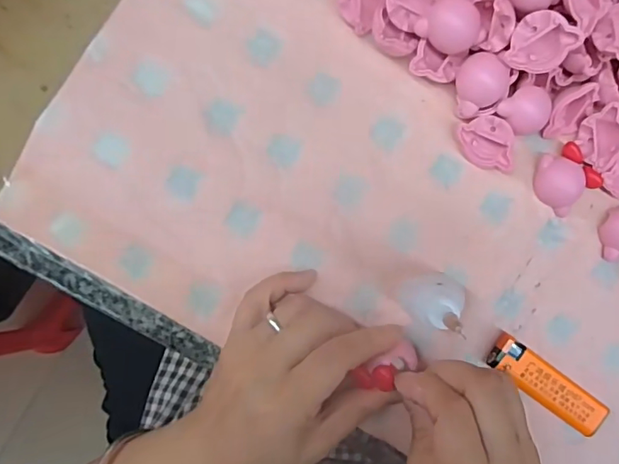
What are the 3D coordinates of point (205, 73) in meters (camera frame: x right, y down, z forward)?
(-0.053, -0.085, 0.293)

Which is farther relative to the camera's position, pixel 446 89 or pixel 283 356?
pixel 446 89

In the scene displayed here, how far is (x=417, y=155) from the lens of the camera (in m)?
0.288

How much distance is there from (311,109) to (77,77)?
0.122 m

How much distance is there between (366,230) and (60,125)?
170mm

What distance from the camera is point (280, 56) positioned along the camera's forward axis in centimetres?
29.2

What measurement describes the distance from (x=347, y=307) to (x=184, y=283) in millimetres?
92

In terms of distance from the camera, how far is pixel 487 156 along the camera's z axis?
27.9cm

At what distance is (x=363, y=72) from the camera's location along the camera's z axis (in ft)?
0.948

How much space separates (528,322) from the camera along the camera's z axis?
0.284 meters

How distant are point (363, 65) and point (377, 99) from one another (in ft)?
0.067

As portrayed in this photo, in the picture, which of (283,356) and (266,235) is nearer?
(283,356)

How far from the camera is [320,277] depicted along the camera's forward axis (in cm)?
29.3

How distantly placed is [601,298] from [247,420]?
0.707ft

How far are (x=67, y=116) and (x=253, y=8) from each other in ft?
0.373

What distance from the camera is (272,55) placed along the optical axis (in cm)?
29.2

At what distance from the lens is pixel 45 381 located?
1.077 meters

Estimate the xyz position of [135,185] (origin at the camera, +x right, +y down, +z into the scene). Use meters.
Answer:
(-0.091, -0.024, 0.296)

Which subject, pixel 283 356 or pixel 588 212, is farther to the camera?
pixel 588 212

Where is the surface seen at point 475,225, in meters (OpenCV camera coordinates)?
(0.099, -0.004, 0.287)

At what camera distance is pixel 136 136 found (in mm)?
295
